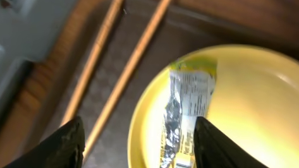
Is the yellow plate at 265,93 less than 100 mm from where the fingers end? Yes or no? No.
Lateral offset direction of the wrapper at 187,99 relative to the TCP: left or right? Right.
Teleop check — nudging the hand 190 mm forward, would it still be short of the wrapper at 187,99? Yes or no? No.
